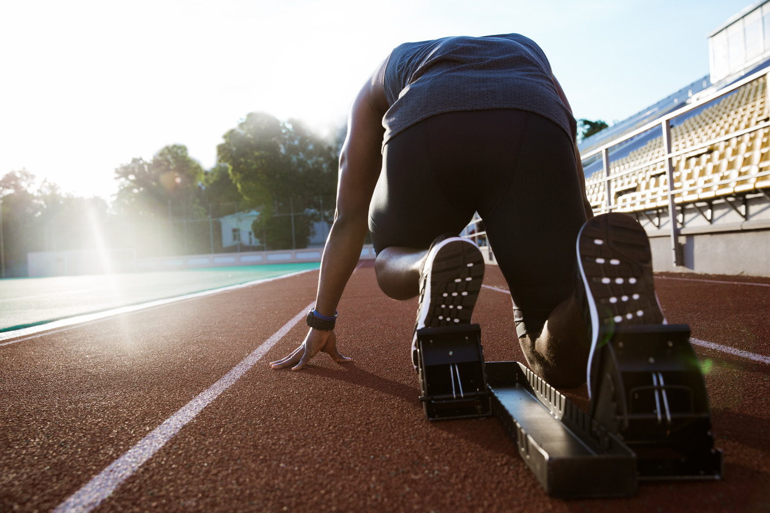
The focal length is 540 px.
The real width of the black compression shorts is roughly 386 millimeters.
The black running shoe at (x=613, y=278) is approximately 109 millimeters in width.
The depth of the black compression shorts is 966 millimeters.
